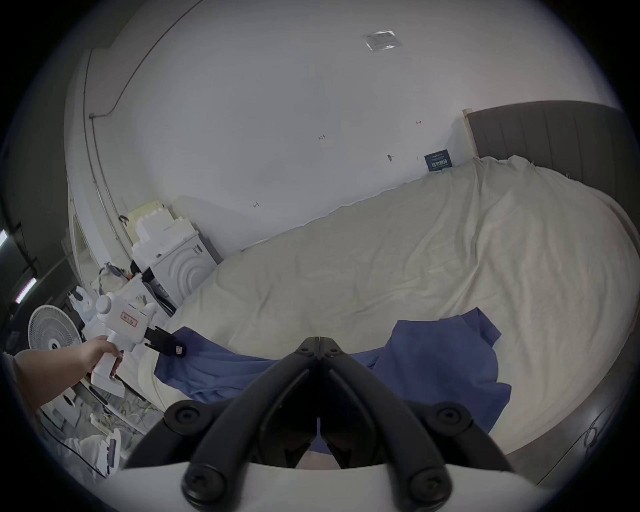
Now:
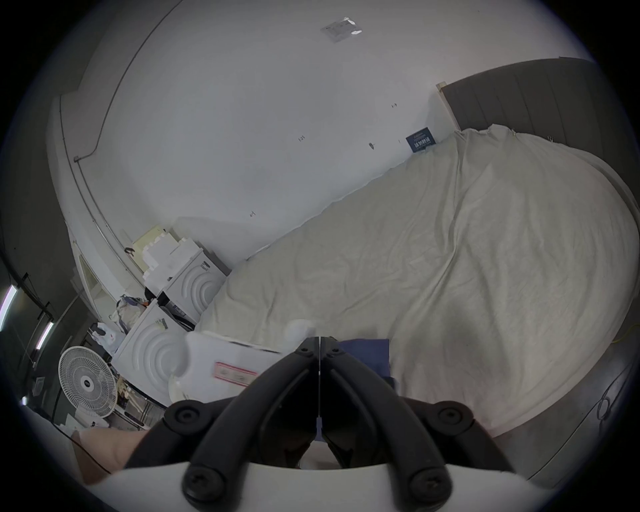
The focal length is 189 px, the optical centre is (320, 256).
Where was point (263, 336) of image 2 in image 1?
[252, 330]
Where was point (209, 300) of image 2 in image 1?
[195, 286]
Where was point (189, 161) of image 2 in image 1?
[203, 139]
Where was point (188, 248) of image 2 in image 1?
[183, 228]
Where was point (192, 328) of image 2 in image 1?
[173, 311]
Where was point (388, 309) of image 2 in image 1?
[406, 316]
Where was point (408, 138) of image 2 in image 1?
[426, 157]
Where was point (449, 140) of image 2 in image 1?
[468, 164]
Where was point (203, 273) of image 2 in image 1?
[194, 257]
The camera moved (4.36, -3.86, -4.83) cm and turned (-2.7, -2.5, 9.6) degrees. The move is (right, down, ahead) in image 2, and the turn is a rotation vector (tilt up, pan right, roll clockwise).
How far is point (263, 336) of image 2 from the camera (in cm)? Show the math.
Match in image 1: (252, 330)
Lens distortion: too large to triangulate
Depth by eye ~ 51.1 cm
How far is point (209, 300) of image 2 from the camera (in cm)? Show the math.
Match in image 1: (195, 286)
Lens distortion: too large to triangulate
Depth by eye ~ 133.5 cm
